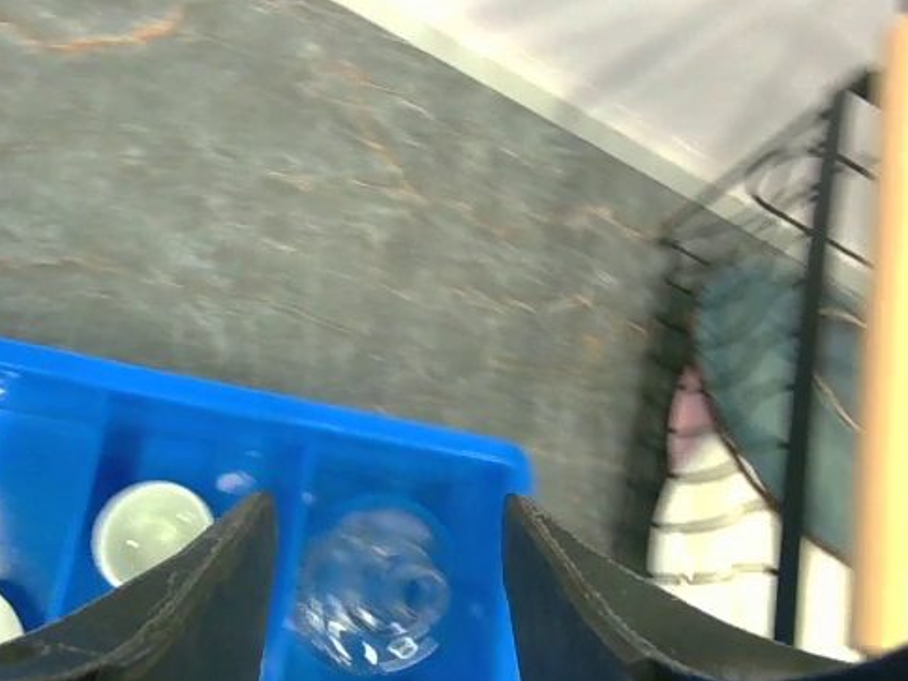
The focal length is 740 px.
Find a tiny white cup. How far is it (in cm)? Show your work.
Pixel: (152, 518)
Opposite edges: (93, 553), (198, 495)
Apparent size = √((198 - 93)² + (553 - 495)²) = 120 px
True size ≈ 4.5 cm
Distance = focal length × true size / apparent size = 740 × 4.5 / 120 = 27.8 cm
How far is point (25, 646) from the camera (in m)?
0.08
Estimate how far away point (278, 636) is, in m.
0.29
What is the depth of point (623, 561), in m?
0.41
